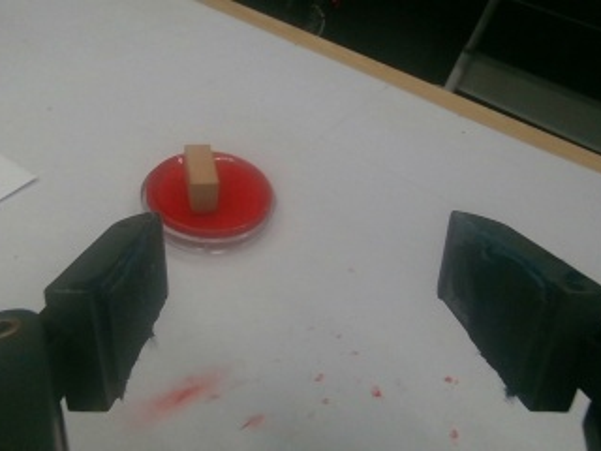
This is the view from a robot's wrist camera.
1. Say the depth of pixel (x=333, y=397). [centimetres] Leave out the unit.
18.5
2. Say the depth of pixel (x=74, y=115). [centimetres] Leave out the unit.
29.1
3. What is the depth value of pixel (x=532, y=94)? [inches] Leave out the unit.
60.6
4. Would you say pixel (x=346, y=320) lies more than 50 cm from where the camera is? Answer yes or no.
No
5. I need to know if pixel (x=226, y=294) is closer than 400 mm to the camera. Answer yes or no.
Yes
